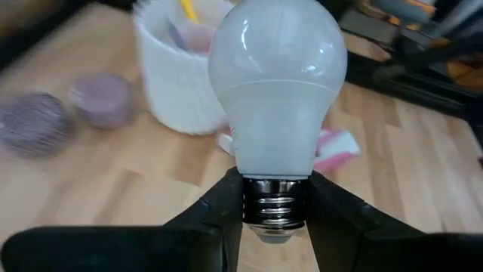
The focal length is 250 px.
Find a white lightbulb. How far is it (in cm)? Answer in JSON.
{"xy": [277, 63], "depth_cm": 8.7}
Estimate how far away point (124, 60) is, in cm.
35.3
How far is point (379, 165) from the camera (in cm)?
34.8
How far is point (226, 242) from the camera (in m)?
0.064
